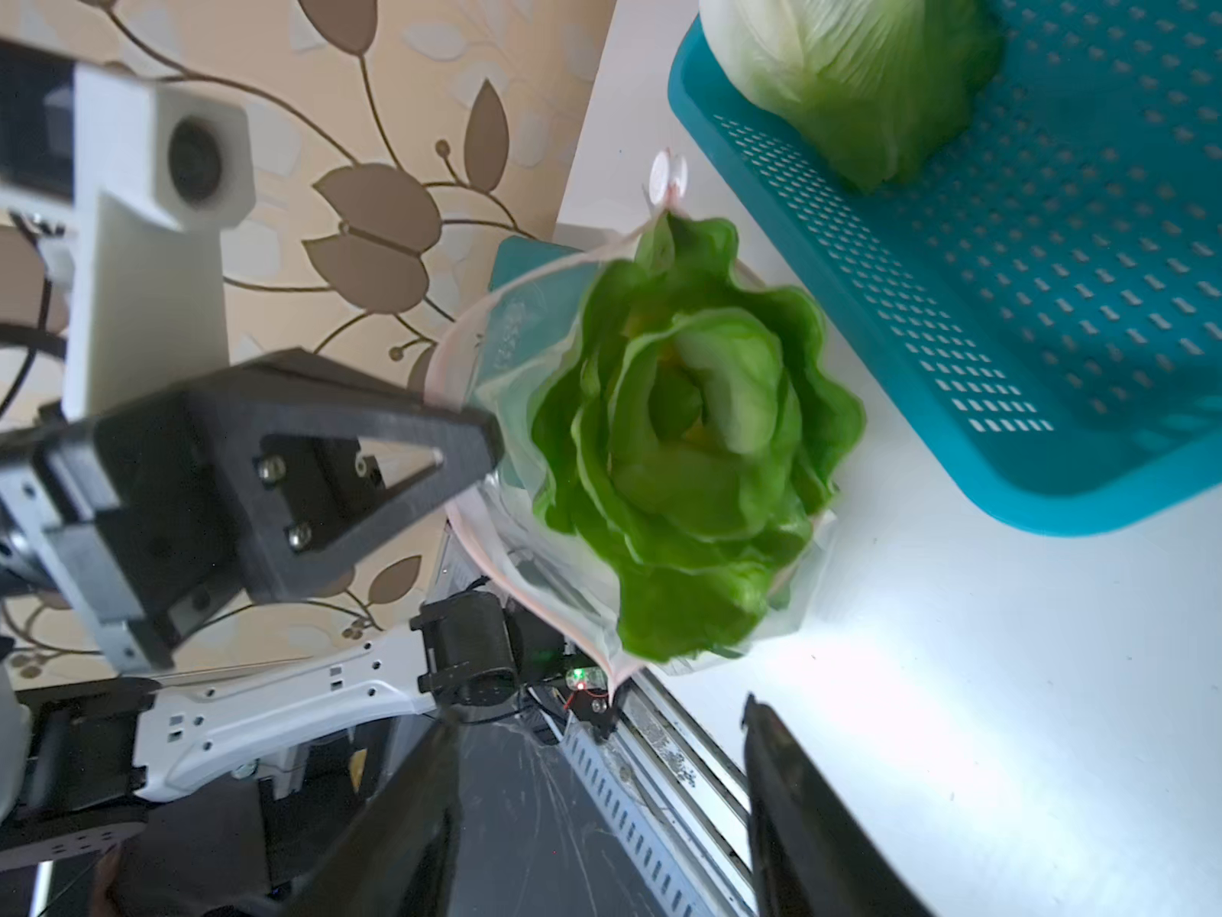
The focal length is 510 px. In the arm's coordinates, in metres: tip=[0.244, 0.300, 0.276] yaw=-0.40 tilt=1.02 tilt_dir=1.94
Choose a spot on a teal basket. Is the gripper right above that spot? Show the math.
Teal basket: at (1063, 294)
Going straight down, the gripper lands at: (986, 626)
Gap right in the image ≈ 0.052 m
Gap up in the image ≈ 0.155 m
Image right, in the arm's axes = (cos(yaw), sin(yaw)) = (cos(-0.40), sin(-0.40)) = (0.921, -0.389)
Image up, in the arm's axes = (-sin(yaw), cos(yaw)) = (0.389, 0.921)
Move = gap right × image right + gap up × image up = 0.052 × (0.921, -0.389) + 0.155 × (0.389, 0.921) = (0.108, 0.123) m
New position = tip + move = (0.244, 0.300) + (0.108, 0.123) = (0.352, 0.423) m
Distance to move = √(0.108² + 0.123²) = 0.164 m
Lined up (within 0.02 m)? 0.164 ≥ 0.02, so no
